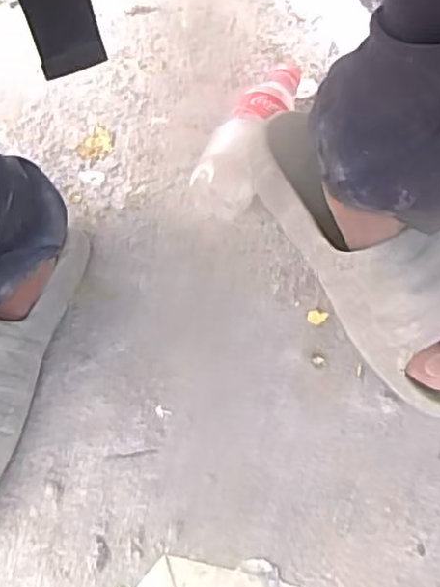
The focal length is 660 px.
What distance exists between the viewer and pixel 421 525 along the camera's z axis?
1.338ft

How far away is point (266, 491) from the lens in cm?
42.7

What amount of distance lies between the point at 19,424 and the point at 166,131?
320mm

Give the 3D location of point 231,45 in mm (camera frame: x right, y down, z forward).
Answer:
(13, -288, 739)

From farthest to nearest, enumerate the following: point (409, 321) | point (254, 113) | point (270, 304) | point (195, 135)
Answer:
point (195, 135) → point (254, 113) → point (270, 304) → point (409, 321)

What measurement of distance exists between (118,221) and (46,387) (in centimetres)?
16.3

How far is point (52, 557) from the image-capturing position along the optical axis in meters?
0.416

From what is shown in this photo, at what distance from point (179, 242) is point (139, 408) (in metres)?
0.150

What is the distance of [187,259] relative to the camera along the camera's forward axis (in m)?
0.543

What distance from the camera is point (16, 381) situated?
1.502 feet

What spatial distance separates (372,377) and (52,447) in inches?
8.68

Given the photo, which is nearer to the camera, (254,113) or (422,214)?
(422,214)

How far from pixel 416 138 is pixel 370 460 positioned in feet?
0.734

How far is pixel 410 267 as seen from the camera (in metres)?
0.414

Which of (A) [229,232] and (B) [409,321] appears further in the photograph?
(A) [229,232]

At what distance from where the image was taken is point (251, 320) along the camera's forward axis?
507 millimetres

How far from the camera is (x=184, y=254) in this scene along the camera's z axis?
1.791 feet

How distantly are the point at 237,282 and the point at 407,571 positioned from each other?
22.9 centimetres

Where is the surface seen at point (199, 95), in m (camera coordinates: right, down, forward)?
(-0.022, -0.210, 0.679)

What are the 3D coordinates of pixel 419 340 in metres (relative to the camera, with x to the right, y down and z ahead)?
(0.125, 0.028, 0.425)

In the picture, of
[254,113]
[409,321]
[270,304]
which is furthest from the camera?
[254,113]

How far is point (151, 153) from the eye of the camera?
24.62 inches

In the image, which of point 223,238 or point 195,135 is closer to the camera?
point 223,238
